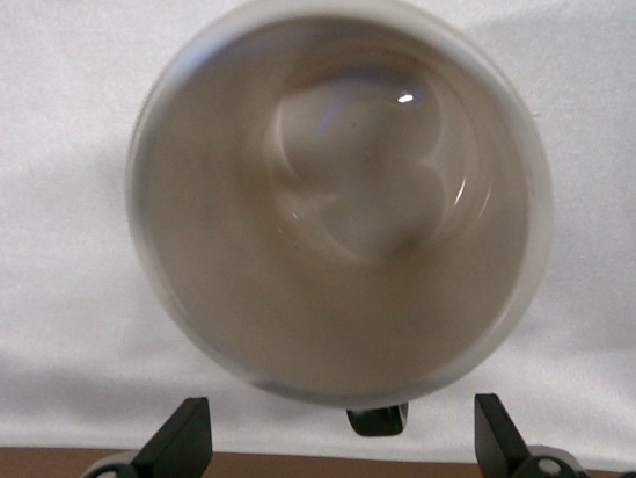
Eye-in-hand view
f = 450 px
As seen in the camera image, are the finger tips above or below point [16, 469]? The finger tips appear above point [16, 469] in the camera image.
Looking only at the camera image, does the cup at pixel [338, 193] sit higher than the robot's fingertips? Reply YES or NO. YES.
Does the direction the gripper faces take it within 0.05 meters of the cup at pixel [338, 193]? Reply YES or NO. NO
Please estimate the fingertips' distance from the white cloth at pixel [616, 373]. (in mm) approx 116 millimeters
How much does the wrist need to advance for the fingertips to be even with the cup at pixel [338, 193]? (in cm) 2.4 centimeters more.
